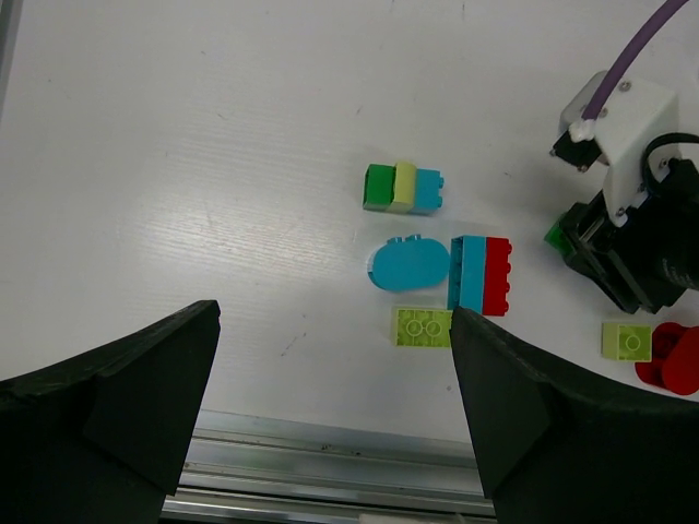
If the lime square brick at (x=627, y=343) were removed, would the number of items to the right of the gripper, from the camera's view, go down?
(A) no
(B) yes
(B) yes
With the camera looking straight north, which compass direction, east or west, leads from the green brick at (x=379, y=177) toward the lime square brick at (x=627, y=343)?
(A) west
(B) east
(B) east
